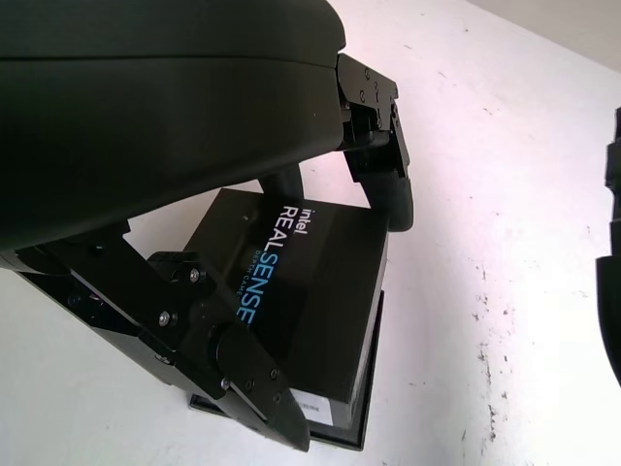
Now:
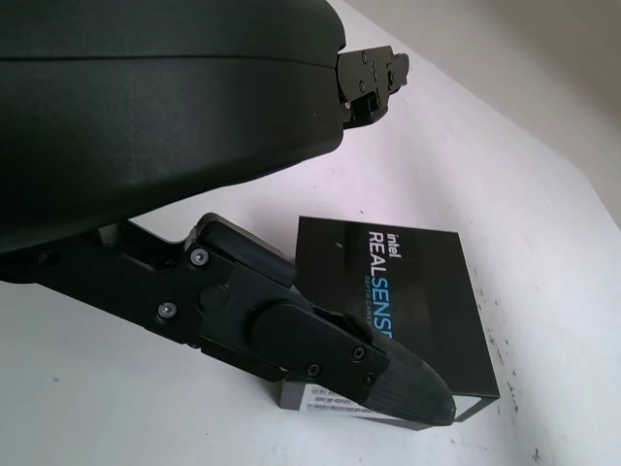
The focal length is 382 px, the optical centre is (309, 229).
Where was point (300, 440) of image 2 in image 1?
[199, 441]
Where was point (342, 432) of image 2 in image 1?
[247, 438]
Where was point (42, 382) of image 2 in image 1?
out of view
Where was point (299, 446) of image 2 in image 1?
[196, 446]
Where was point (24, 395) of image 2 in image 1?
out of view
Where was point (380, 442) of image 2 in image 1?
[290, 453]
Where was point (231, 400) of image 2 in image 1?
[137, 398]
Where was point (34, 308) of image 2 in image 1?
out of view
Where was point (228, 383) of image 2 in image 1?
[137, 383]
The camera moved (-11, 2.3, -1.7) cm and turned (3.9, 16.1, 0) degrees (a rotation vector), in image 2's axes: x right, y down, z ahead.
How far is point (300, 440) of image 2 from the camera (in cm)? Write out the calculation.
In image 1: (199, 441)
Lens distortion: small
Without the rotation = (199, 441) rotated by (-3.9, -16.1, 0) degrees = (60, 510)
Parallax in x = 60 - 300 = -240 px
Pixels from centre = 60 - 309 = -249 px
Depth = (focal length * move right - pixels from centre * move ahead) / parallax = (382 * (-11) - (-249) * (-1.7)) / (-240) = (-4202 - 423.3) / (-240) = -4625.3 / (-240) = 19.3 cm
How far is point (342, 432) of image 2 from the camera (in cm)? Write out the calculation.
In image 1: (247, 438)
Lens distortion: small
Without the rotation = (247, 438) rotated by (-3.9, -16.1, 0) degrees = (123, 495)
Parallax in x = 123 - 342 = -219 px
Pixels from centre = 123 - 309 = -186 px
Depth = (focal length * move right - pixels from centre * move ahead) / parallax = (382 * (-11) - (-186) * (-1.7)) / (-219) = (-4202 - 316.2) / (-219) = -4518.2 / (-219) = 20.6 cm
